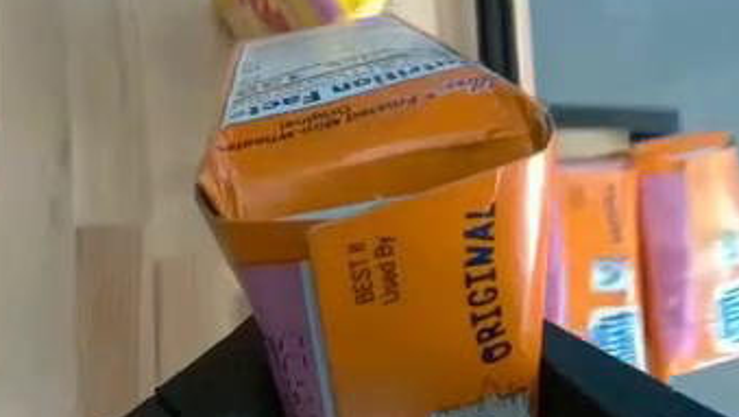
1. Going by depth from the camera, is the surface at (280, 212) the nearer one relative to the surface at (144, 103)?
Yes.
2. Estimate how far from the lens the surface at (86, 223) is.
405mm.
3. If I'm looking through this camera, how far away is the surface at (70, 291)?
399mm.
